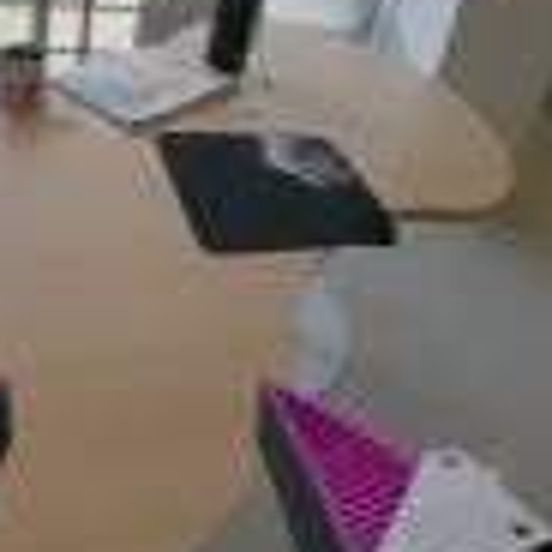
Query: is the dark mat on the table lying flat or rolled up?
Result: lying flat
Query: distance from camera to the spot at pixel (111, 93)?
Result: 0.75 metres
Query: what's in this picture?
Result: A light wooden table with curved edges holds a dark mat, a colourful flat item and a can or cup, with part of a magenta-ribbed gripper in the foreground.
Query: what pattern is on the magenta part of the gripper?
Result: It has a row of parallel diagonal ribs.
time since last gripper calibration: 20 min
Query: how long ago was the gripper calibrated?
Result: It was calibrated 20 minutes ago.
